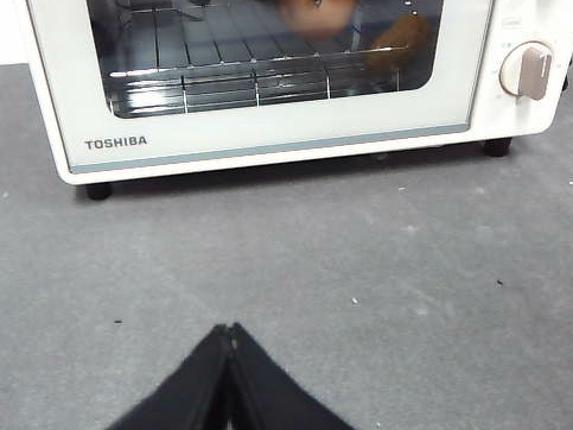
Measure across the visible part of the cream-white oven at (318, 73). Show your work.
Actual size ~ 35.8 cm
Edge pixels: (31, 73), (567, 73)
Size in the image = 567 - 31 = 536 px
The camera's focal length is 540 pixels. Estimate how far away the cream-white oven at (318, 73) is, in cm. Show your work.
Depth = focal length * actual size / size in the image = 540 * 35.8 / 536 = 36.1 cm
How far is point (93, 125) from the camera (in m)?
0.363
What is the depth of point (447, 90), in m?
0.377
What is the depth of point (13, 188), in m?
0.436
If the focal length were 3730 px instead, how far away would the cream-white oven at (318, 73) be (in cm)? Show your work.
Depth = focal length * actual size / size in the image = 3730 * 35.8 / 536 = 249.1 cm
